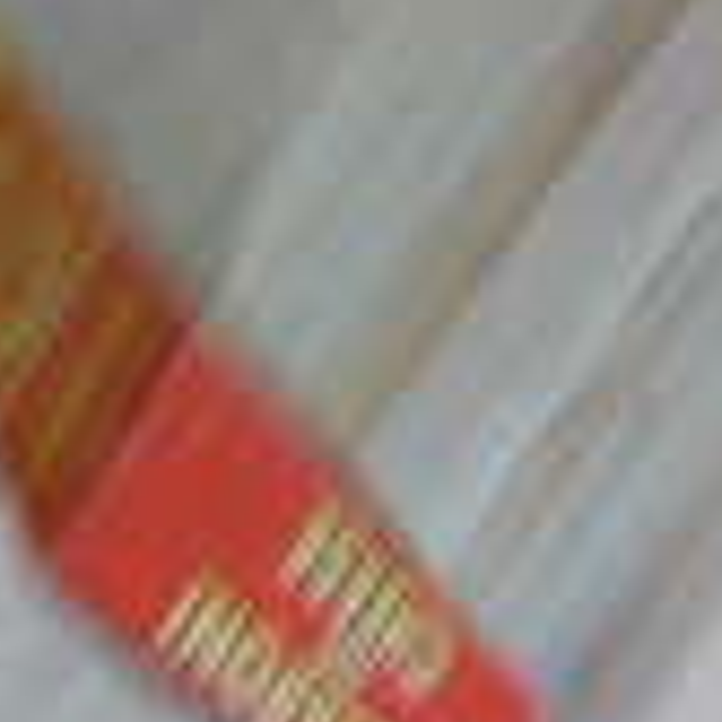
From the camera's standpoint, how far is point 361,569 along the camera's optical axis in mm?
186

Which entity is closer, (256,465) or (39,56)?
(256,465)

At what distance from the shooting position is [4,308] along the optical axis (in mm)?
178

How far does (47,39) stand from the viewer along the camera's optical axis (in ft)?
0.951

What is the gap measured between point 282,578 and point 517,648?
0.341 meters

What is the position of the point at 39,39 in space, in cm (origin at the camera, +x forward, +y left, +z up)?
(28.9, 8.7, 6.5)

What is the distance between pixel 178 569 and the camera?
0.163 m

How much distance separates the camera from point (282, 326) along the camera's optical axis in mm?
364

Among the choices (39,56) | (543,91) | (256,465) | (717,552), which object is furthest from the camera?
(717,552)

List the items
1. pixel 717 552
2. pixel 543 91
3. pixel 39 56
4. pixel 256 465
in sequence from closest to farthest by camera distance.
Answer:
pixel 256 465 → pixel 39 56 → pixel 543 91 → pixel 717 552

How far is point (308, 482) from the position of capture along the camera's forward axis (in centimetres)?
17.2

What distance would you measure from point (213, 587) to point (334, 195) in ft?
0.664

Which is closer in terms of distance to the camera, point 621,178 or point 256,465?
point 256,465

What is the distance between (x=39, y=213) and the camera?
7.12 inches

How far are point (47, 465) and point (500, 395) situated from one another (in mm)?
299

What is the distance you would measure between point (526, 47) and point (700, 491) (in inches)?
9.55

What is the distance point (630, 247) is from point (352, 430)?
0.143 meters

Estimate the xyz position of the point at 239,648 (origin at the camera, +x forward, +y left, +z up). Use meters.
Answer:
(0.175, 0.020, -0.035)

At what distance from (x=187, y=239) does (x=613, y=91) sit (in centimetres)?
18.3

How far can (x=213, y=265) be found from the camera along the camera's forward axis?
34.1 centimetres

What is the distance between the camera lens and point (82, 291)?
165mm

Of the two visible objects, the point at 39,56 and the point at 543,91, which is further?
the point at 543,91

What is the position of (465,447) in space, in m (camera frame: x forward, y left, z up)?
(0.436, -0.042, -0.026)
